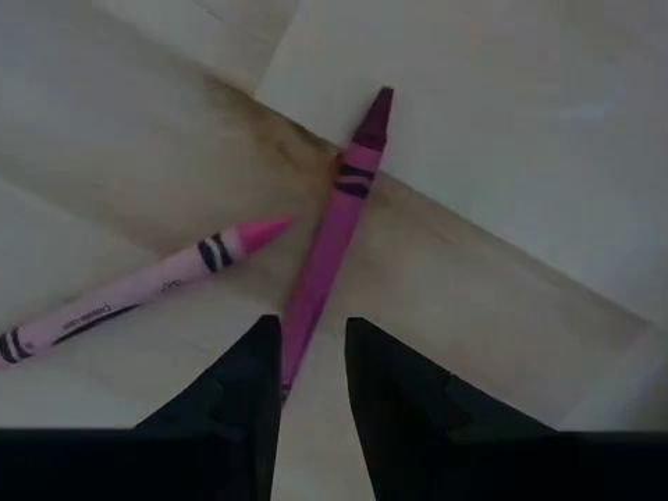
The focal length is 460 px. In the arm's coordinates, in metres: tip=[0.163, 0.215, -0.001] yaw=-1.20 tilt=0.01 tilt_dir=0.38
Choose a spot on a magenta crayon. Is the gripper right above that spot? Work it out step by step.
Magenta crayon: at (329, 251)
Going straight down, the gripper lands at: (313, 310)
Error right in the image ≈ 0.003 m
Error up in the image ≈ 0.016 m
Image right, in the arm's axes = (cos(yaw), sin(yaw)) = (cos(-1.20), sin(-1.20)) = (0.362, -0.932)
Image up, in the arm's axes = (-sin(yaw), cos(yaw)) = (0.932, 0.362)
Move = error right × image right + error up × image up = 0.003 × (0.362, -0.932) + 0.016 × (0.932, 0.362) = (0.016, 0.003) m
Goal = tip + move = (0.163, 0.215) + (0.016, 0.003) = (0.179, 0.218) m
Length of the move = √(0.016² + 0.003²) = 0.016 m
Lined up (within 0.02 m)? 0.016 < 0.02, so yes
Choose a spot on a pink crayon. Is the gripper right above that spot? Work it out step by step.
Pink crayon: at (123, 297)
Going straight down, the gripper lands at: (313, 310)
Error right in the image ≈ -0.049 m
Error up in the image ≈ 0.004 m
Image right, in the arm's axes = (cos(yaw), sin(yaw)) = (cos(-1.20), sin(-1.20)) = (0.362, -0.932)
Image up, in the arm's axes = (-sin(yaw), cos(yaw)) = (0.932, 0.362)
Move = error right × image right + error up × image up = -0.049 × (0.362, -0.932) + 0.004 × (0.932, 0.362) = (-0.014, 0.047) m
Goal = tip + move = (0.163, 0.215) + (-0.014, 0.047) = (0.149, 0.262) m
Length of the move = √((-0.014)² + 0.047²) = 0.049 m
Lined up (within 0.02 m)? 0.049 ≥ 0.02, so no
